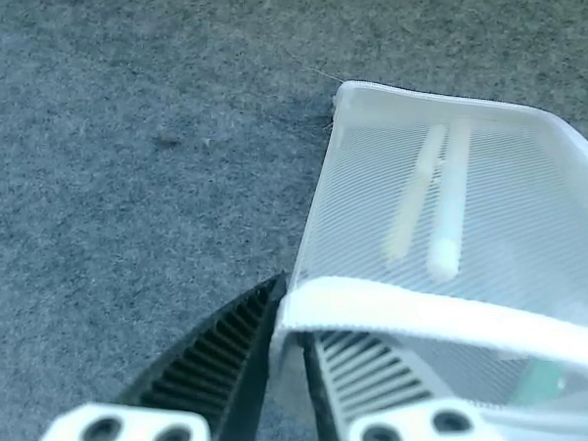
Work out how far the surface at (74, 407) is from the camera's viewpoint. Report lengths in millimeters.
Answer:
about 249 mm
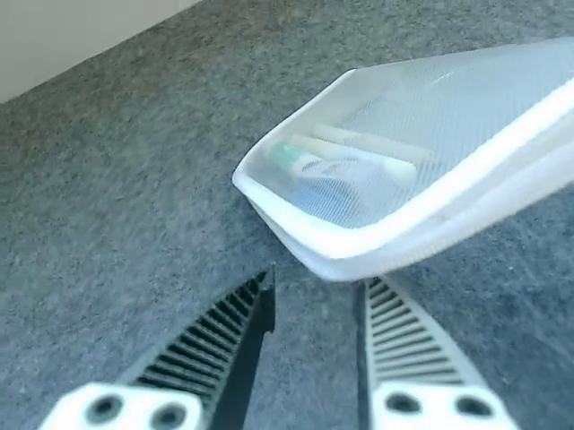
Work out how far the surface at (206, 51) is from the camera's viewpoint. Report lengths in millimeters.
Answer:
about 392 mm
